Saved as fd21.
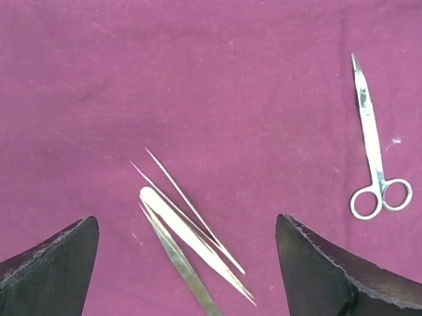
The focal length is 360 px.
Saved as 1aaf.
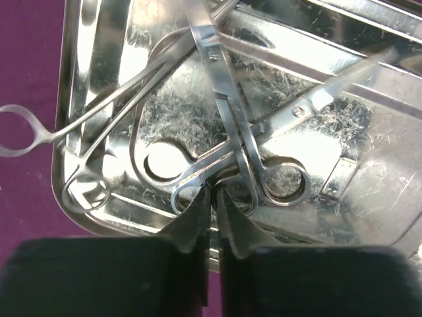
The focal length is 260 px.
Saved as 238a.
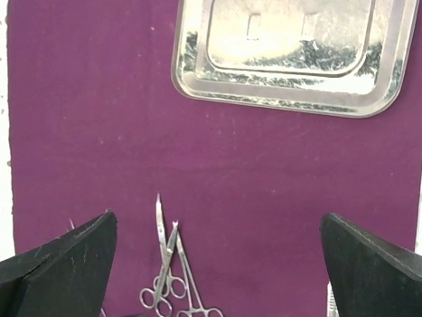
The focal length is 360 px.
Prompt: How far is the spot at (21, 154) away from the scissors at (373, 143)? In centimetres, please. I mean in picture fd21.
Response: 27.5

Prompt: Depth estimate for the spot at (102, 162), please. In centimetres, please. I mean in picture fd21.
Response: 27.5

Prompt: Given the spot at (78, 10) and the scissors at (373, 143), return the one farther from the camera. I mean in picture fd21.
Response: scissors at (373, 143)

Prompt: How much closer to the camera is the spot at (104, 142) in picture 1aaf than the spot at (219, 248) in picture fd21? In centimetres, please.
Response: 15.3

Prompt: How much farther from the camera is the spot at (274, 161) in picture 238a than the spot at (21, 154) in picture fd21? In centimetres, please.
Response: 10.3

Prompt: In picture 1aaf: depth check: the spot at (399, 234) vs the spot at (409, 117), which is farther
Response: spot at (399, 234)

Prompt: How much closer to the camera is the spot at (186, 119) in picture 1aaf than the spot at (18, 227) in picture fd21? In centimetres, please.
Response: 14.2

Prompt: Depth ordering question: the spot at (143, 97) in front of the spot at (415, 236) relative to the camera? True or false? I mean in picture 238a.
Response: false

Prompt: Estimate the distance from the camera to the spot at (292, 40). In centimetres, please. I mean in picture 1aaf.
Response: 11.9

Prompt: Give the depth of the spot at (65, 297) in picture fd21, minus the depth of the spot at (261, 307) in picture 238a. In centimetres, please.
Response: -27.2

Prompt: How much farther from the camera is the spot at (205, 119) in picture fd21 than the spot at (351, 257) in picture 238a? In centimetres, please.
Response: 16.5

